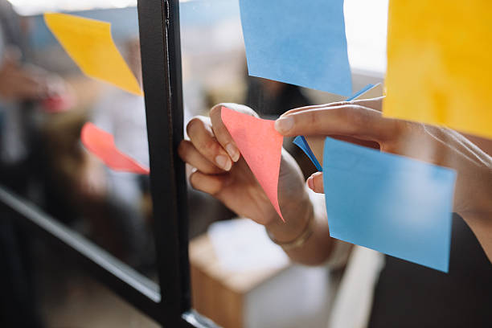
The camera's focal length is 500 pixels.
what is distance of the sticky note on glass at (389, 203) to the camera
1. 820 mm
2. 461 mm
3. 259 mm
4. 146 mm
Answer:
3
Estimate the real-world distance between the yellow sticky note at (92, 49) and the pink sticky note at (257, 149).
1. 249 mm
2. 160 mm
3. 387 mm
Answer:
2
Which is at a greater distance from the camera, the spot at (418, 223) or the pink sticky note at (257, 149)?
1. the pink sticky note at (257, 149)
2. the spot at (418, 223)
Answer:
1
